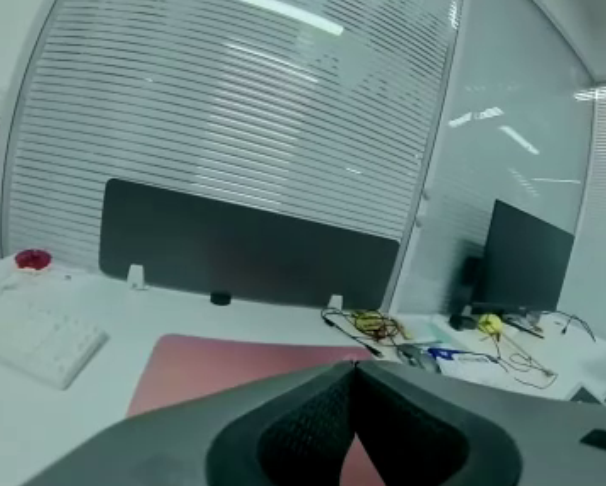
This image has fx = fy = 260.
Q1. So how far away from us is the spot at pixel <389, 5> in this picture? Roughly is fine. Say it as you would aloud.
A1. Fifty-nine centimetres.

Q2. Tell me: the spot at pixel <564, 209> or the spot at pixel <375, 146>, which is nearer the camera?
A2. The spot at pixel <375, 146>.

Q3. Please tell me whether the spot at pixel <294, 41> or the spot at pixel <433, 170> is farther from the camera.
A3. The spot at pixel <433, 170>.

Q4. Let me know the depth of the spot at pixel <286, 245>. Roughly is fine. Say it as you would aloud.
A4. Sixty-six centimetres.

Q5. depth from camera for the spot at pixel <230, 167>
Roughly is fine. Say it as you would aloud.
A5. Sixty-three centimetres.

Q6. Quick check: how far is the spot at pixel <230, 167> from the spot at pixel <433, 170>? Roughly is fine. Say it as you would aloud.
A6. Sixty-one centimetres.

